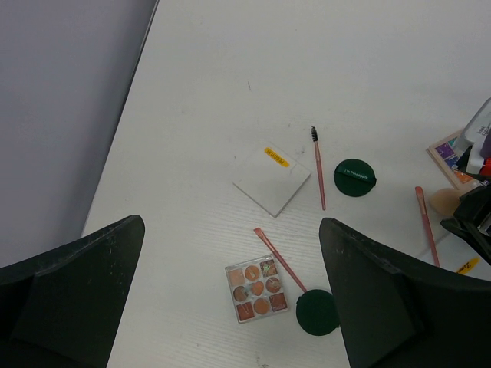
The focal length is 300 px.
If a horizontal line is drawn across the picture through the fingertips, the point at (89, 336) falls below it.
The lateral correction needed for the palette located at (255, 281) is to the right.
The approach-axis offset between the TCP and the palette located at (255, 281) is 7 cm.
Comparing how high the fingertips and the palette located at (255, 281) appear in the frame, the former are higher.
